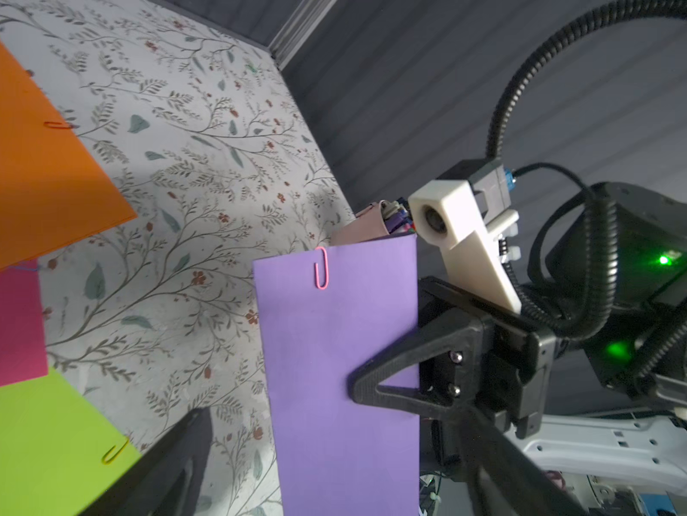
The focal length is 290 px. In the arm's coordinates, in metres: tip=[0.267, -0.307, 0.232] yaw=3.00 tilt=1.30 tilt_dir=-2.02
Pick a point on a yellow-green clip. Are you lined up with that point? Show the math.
Yellow-green clip: at (114, 453)
Going straight down, the gripper lands at: (110, 474)
Error right in the picture ≈ -0.004 m
Error up in the picture ≈ 0.012 m
Picture right, in the arm's axes = (cos(yaw), sin(yaw)) = (cos(3.00), sin(3.00)) = (-0.990, 0.141)
Picture up, in the arm's axes = (-sin(yaw), cos(yaw)) = (-0.141, -0.990)
Move = error right * picture right + error up * picture up = -0.004 * (-0.990, 0.141) + 0.012 * (-0.141, -0.990) = (0.002, -0.012) m
New position = tip + move = (0.267, -0.307) + (0.002, -0.012) = (0.269, -0.319) m
Distance to move = sqrt(0.002^2 + (-0.012)^2) = 0.012 m
Lined up (within 0.02 m)? 0.012 < 0.02, so yes
